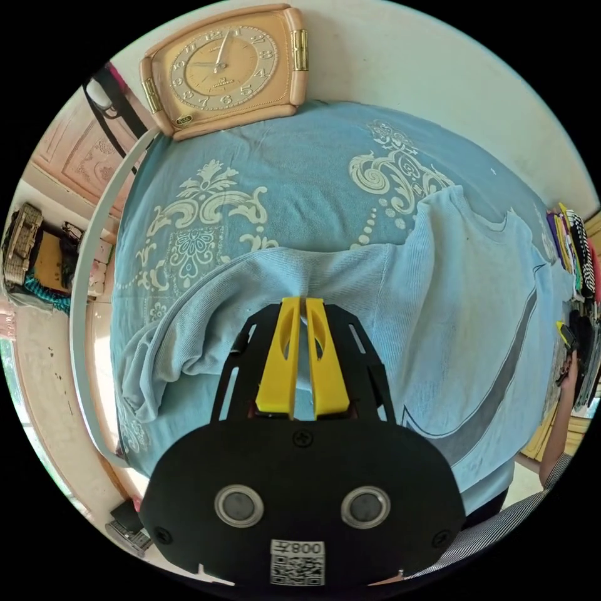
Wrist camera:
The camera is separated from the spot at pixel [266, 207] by 234 millimeters.
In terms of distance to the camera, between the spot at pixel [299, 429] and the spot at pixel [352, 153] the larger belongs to the spot at pixel [352, 153].
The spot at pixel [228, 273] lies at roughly 194 millimeters from the camera.
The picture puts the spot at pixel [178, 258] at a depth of 233 millimeters.
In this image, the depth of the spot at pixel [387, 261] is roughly 208 millimeters.
